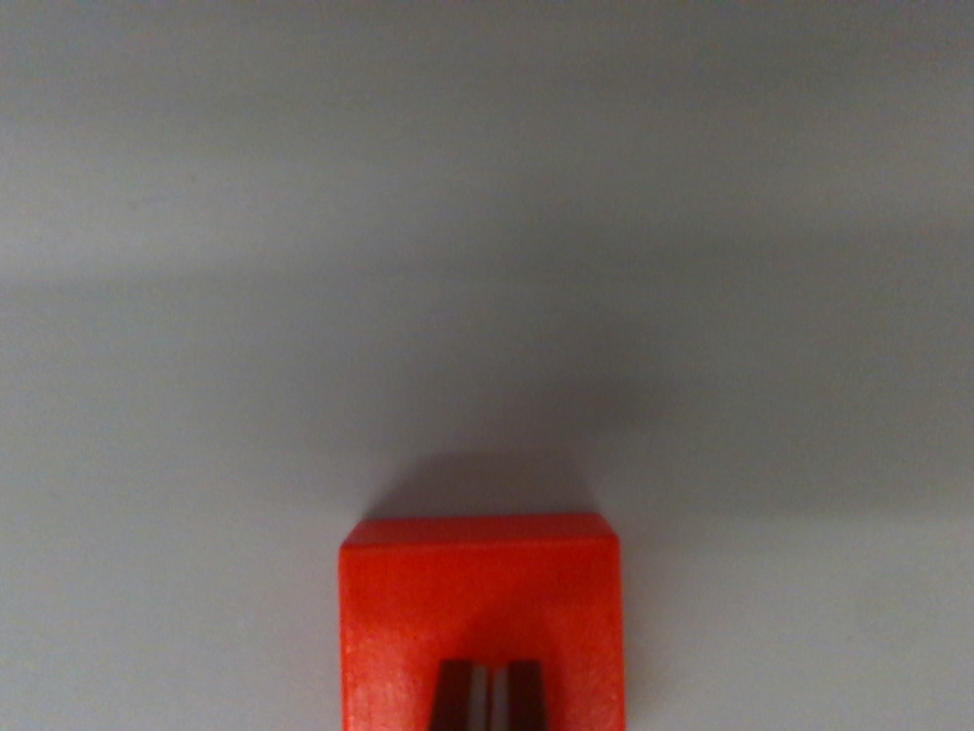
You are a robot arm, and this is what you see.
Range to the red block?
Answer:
roughly 0.145 meters
